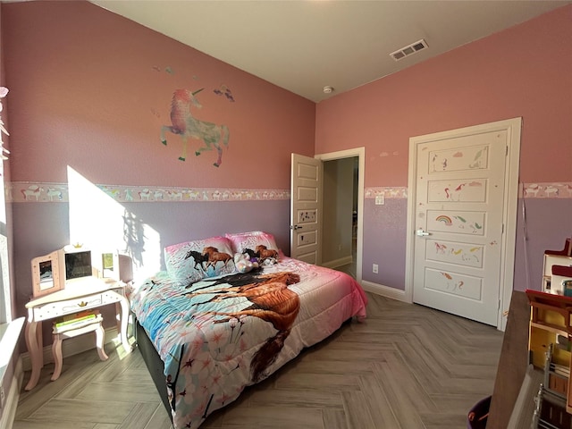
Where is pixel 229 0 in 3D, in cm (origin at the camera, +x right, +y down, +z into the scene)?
(-47, -177, 194)

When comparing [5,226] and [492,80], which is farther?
[492,80]

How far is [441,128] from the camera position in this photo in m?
2.68

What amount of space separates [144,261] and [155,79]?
182 centimetres

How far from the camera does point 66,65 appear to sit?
6.30 ft

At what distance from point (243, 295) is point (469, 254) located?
2453mm

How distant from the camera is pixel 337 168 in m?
4.52

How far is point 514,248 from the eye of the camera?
2264mm

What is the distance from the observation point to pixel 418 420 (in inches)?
56.3

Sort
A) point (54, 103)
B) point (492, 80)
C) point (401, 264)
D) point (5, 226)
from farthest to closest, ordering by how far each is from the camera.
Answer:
point (401, 264) > point (492, 80) > point (54, 103) > point (5, 226)

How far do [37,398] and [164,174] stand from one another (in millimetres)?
1902

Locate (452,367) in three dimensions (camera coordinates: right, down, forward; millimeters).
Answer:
(1324, 1217, 1862)

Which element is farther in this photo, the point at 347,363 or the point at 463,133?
the point at 463,133

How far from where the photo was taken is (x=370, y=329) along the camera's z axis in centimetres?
241

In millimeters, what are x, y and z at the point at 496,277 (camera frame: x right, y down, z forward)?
(2148, 643, 2393)

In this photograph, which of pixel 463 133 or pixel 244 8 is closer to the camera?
pixel 244 8

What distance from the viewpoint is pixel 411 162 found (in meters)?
2.91

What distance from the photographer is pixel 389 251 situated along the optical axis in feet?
10.5

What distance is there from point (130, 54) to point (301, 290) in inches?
106

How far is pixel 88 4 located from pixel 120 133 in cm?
106

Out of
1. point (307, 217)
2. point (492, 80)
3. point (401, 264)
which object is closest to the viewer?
point (492, 80)

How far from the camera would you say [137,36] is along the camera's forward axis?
2.24m

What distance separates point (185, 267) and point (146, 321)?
0.59 m
